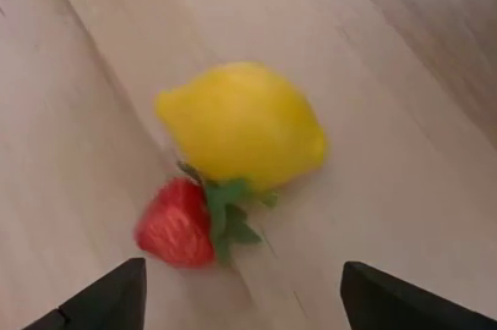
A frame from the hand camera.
Prompt: how far the red strawberry from gripper fingers
Use millimeters. Format: JSON
Response: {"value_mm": 32}

Prompt: How far to go forward till I'm level with the lemon (millimeters)? Format: JSON
Response: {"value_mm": 28}

Prompt: up or down in the picture so the gripper points at the lemon
Format: JSON
Response: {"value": "up"}

